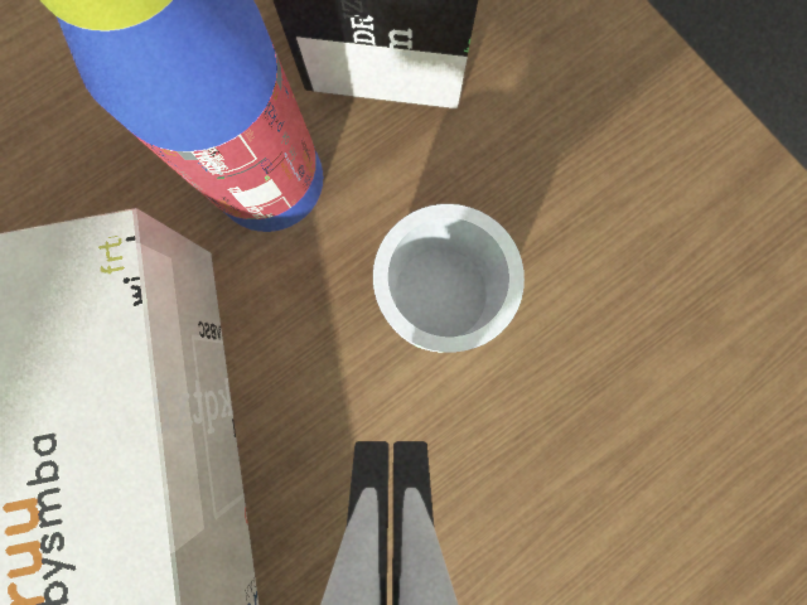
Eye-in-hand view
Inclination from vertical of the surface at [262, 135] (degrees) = 0
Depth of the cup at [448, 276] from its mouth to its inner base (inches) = 1.3
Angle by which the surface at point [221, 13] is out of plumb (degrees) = 22
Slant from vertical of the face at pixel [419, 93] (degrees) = 0
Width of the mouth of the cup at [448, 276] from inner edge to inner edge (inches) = 1.5
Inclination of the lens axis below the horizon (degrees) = 81
